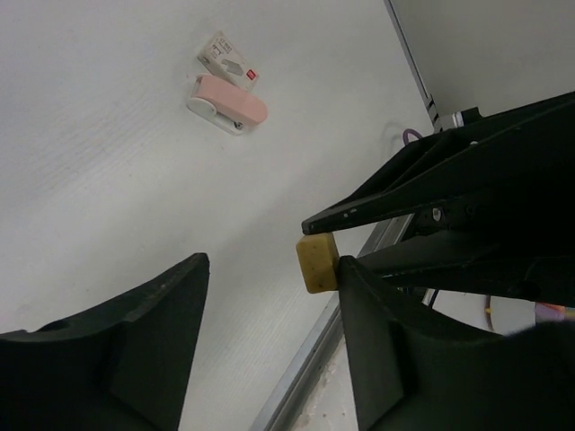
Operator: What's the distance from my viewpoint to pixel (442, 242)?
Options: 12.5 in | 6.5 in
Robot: 6.5 in
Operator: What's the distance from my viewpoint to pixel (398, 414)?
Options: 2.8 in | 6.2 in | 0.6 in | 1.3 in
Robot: 2.8 in
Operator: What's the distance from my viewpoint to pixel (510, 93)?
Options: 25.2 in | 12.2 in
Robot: 25.2 in
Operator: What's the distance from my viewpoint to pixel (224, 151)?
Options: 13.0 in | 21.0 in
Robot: 13.0 in
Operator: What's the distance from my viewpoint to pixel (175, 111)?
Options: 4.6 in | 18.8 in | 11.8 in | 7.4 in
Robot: 11.8 in
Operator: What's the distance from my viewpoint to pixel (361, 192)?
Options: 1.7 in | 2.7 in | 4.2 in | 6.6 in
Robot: 6.6 in
